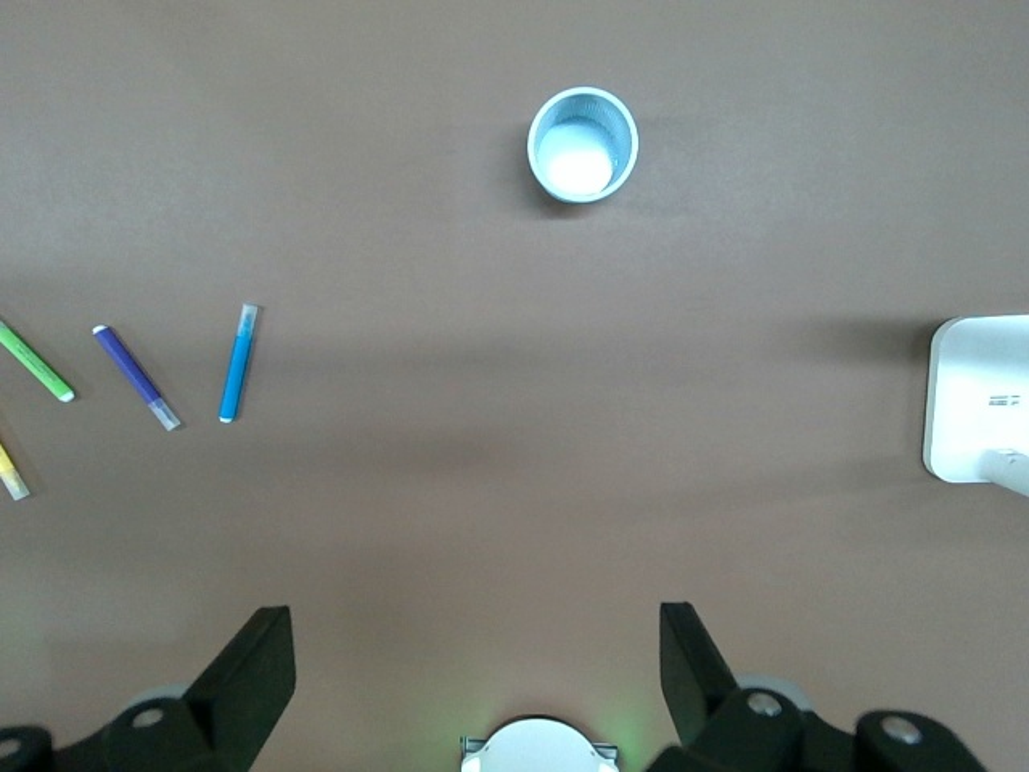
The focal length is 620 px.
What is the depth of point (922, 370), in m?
0.619
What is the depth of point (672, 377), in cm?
63.7
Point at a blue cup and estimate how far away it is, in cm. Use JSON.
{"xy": [582, 145], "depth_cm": 59.2}
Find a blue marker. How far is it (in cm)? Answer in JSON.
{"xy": [237, 362], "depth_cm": 65.6}
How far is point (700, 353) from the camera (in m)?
0.630
